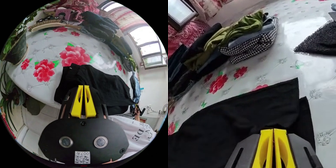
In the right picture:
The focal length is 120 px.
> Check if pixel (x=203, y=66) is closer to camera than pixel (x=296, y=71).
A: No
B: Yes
A
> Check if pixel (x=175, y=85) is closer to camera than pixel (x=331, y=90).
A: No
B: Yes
A
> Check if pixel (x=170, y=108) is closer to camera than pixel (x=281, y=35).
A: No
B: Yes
A
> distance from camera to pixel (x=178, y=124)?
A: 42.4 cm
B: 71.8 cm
B
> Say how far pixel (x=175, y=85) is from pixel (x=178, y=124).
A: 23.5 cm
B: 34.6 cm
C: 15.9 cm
B
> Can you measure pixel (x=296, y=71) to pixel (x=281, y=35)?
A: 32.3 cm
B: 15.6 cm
A
